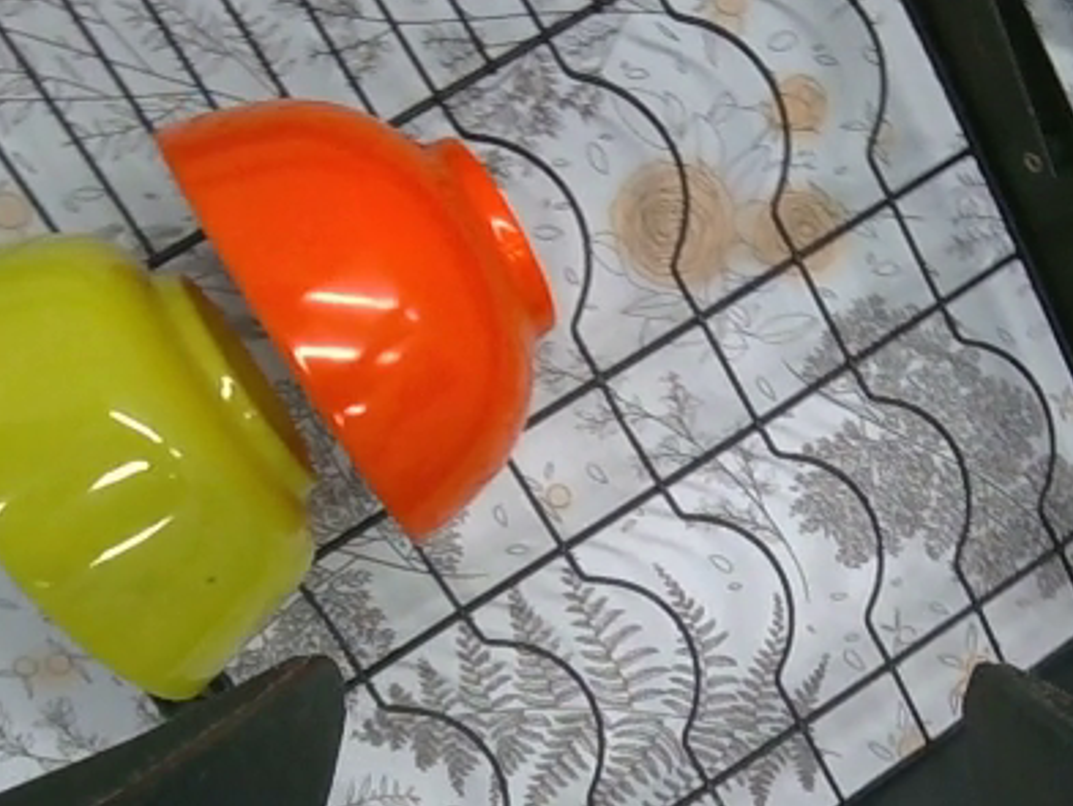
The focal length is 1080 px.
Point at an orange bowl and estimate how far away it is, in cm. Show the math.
Position in the image: (375, 249)
Endpoints: (279, 101), (508, 454)
Size in the image = sqrt((508 - 279)**2 + (454 - 101)**2) = 421 px
Physical size ~ 9.2 cm
Depth = focal length * physical size / size in the image = 1080 * 9.2 / 421 = 23.6 cm
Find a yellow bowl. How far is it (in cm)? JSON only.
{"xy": [77, 397], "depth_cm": 20.4}
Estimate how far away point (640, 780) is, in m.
0.362
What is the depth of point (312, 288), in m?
0.211
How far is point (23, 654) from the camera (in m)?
0.314
